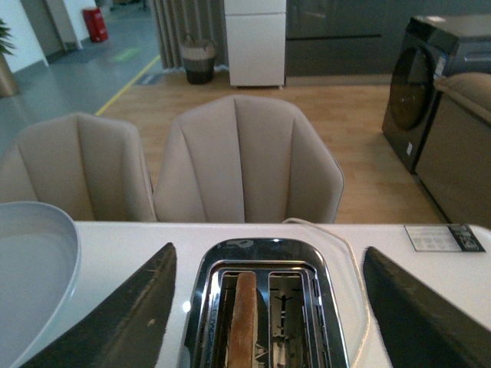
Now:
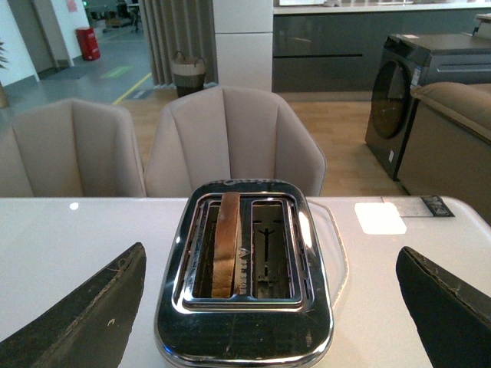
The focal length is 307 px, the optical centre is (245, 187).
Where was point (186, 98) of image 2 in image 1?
[195, 111]
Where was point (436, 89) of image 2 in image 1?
[463, 81]
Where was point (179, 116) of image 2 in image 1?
[188, 130]
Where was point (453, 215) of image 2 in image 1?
[483, 250]
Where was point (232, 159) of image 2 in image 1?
[245, 174]
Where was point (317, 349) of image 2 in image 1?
out of view
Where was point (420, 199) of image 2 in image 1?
[446, 229]
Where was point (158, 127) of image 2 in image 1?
[167, 144]
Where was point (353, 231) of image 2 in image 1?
hidden
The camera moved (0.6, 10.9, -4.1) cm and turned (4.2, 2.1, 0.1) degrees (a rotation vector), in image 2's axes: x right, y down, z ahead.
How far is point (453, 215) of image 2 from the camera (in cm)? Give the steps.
In image 1: (483, 250)
Lens distortion: small
Without the rotation = (483, 250) rotated by (-4.2, -2.1, -0.1) degrees = (470, 271)
Shift in y = 271 - 215 = 56 px
Pixels from centre = 271 - 187 = 84 px
Depth = (focal length · move down - pixels from centre · move ahead) / shift = (307 · 10.9 - 84 · (-4.1)) / 56 = (3346.3 - (-344.4)) / 56 = 3690.7 / 56 = 65.9 cm
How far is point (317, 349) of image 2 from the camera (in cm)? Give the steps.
In image 1: out of view, so can't triangulate
Estimated depth ≈ 22.6 cm
